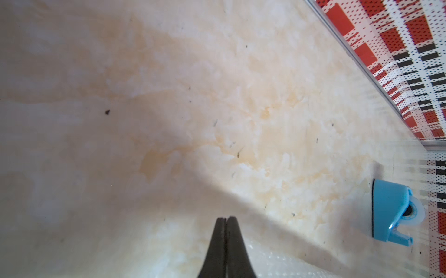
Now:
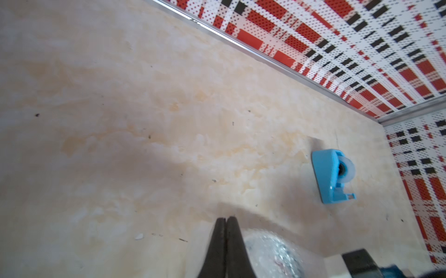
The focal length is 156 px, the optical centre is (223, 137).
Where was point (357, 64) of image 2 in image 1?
[445, 82]
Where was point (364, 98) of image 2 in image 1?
[423, 119]
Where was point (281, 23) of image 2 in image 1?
[394, 8]
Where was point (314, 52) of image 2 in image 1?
[407, 56]
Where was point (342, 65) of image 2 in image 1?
[428, 78]
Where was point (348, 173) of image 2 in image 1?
[416, 217]
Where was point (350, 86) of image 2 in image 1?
[417, 103]
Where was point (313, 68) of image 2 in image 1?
[391, 73]
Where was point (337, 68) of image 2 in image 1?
[419, 80]
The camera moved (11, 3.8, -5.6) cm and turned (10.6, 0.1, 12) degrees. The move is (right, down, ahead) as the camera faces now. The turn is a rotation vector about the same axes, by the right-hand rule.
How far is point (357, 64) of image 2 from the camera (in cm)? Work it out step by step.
In image 1: (445, 82)
Lens distortion: small, but non-square pixels can throw off triangulation
Depth ≈ 43.7 cm
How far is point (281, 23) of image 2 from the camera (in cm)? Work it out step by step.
In image 1: (394, 8)
Lens distortion: small, but non-square pixels can throw off triangulation
Depth ≈ 34.9 cm
